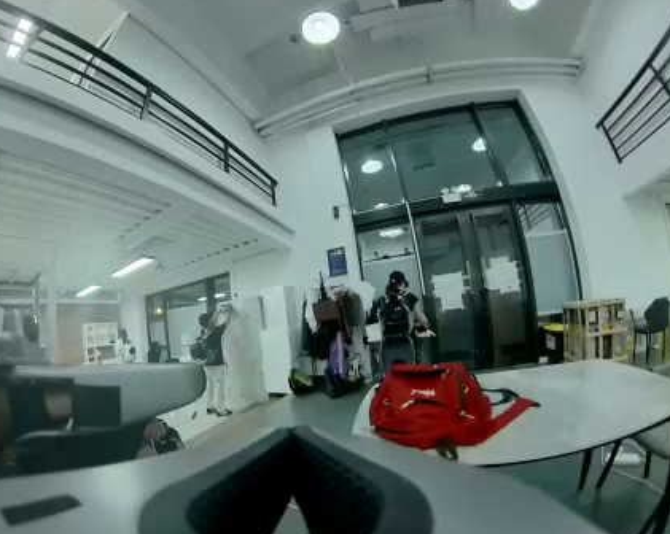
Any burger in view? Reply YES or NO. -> NO
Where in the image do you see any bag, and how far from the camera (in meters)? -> (435, 402), 0.62 metres
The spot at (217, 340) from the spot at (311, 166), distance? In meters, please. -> 3.19 metres
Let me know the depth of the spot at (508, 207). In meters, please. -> 3.44 metres
